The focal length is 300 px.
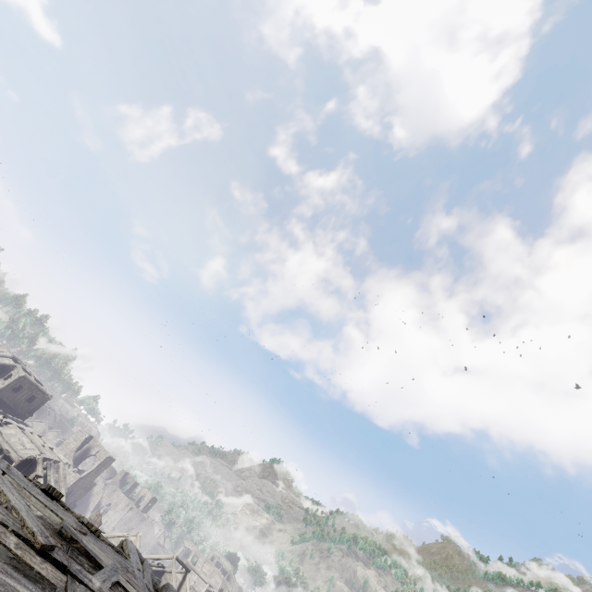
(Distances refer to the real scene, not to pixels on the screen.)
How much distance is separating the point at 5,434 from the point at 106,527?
2448 inches

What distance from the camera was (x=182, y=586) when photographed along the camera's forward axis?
122 feet

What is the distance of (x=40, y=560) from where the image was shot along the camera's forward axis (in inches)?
197

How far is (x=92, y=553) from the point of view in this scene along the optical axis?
6.37 metres

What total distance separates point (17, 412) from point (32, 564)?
149 ft

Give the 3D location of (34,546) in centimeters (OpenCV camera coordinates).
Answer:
(-450, 431, 510)

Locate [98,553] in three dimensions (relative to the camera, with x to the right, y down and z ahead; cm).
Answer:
(-440, 574, 660)

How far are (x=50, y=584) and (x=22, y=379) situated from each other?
43.6 metres

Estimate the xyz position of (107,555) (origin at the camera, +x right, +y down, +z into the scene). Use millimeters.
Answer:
(-4494, 6194, 7066)

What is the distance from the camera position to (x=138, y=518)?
72125 millimetres

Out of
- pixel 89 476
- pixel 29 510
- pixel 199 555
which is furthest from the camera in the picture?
pixel 199 555

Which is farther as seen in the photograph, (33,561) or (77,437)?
(77,437)

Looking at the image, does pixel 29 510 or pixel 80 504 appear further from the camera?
pixel 80 504

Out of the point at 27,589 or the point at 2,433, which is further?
the point at 2,433

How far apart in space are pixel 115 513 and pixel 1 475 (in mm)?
90025

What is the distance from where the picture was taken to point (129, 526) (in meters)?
70.9

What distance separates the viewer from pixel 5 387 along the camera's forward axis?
115 ft

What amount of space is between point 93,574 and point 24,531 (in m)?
1.80

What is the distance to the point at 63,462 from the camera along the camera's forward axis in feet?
114

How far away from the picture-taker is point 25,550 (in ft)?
16.1

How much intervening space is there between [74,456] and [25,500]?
57915 millimetres

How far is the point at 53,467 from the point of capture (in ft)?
101

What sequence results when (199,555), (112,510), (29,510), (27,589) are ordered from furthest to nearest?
(112,510)
(199,555)
(29,510)
(27,589)
